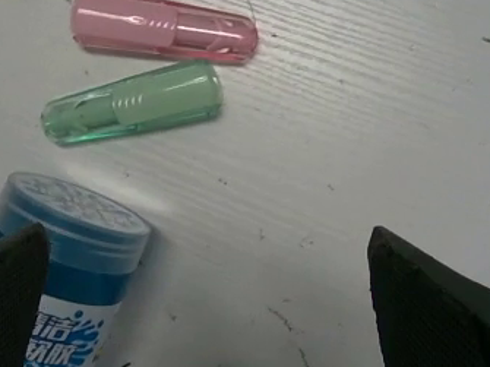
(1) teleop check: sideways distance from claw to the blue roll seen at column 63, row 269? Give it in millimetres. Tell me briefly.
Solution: Estimate: 57 mm to the left.
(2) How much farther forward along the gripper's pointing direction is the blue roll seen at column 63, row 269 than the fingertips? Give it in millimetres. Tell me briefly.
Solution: Roughly 27 mm ahead of the tips.
